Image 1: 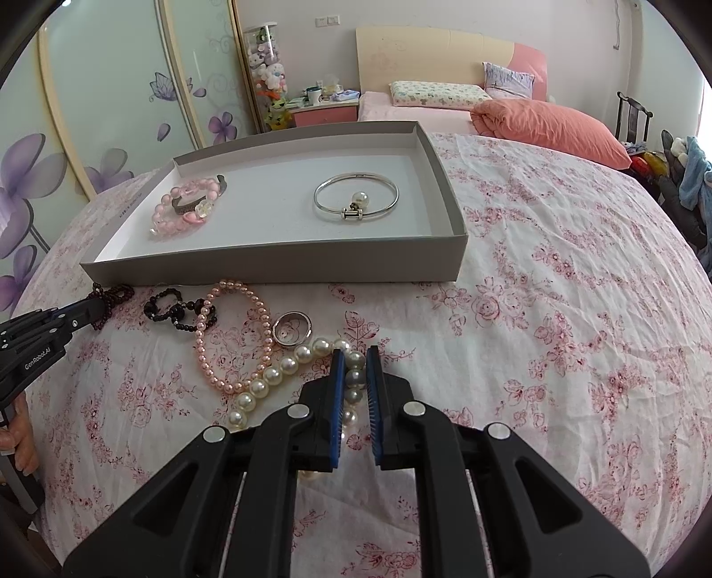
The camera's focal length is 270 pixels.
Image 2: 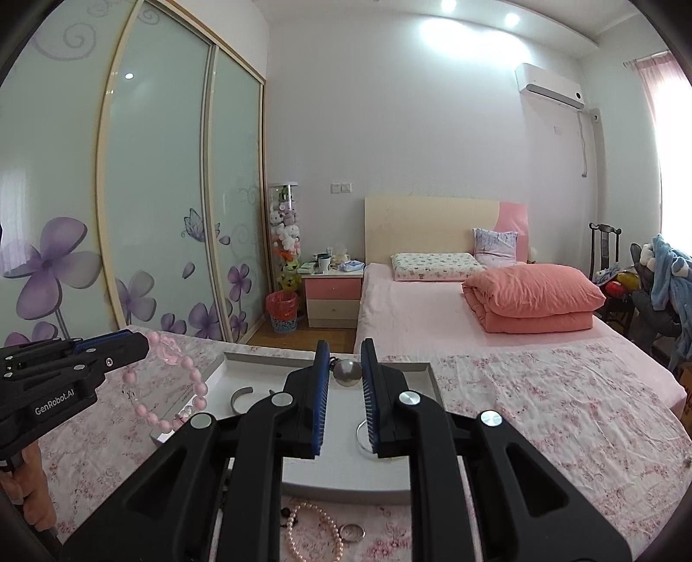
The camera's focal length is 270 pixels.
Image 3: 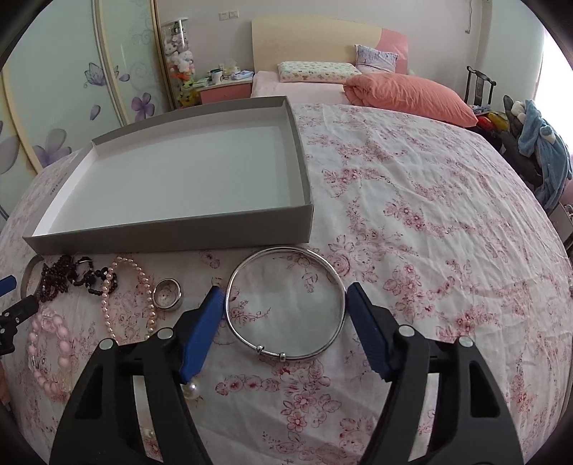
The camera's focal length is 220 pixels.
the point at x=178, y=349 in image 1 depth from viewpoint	0.142 meters.
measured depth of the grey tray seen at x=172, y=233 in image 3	0.124 meters.
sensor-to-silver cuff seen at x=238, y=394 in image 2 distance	0.339 meters.
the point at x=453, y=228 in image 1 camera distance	0.152 meters.
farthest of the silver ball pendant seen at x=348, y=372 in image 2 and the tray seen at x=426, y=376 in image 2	The tray.
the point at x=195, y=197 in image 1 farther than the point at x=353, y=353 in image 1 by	0.113 meters.
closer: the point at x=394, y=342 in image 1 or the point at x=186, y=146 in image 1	The point at x=394, y=342 in image 1.
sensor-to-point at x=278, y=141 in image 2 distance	2.131 meters.
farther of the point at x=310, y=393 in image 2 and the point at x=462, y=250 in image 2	The point at x=462, y=250 in image 2.
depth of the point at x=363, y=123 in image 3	0.265 meters.
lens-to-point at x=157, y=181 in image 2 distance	1.020 meters.
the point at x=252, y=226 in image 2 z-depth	2.089 meters.
